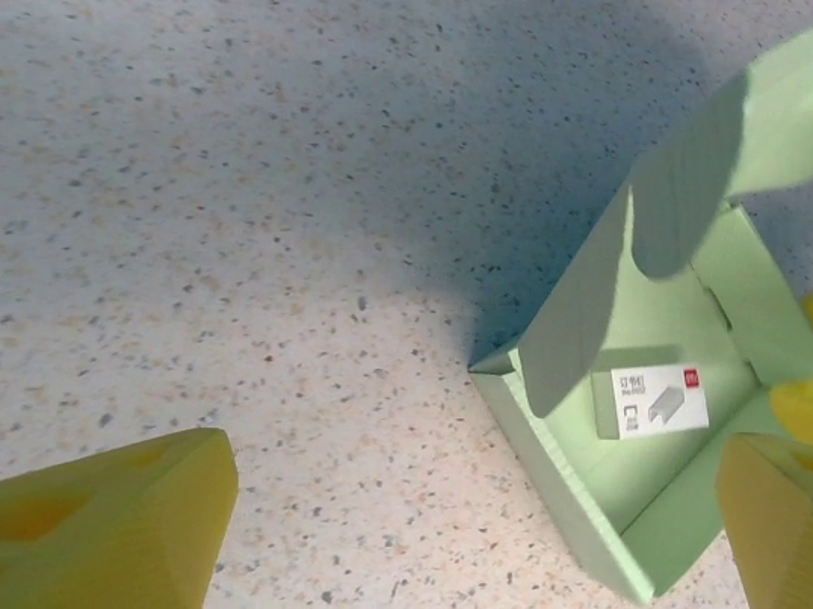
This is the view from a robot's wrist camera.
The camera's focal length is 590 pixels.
Q: On a centred gripper, which side is a bumper pad against the paper box located at (703, 272) least needed, left or right?
A: left
Q: From the camera's view, if the gripper moved a little rightward, would the space between it and the tiny white tag located at (659, 398) get smaller or larger?
A: smaller
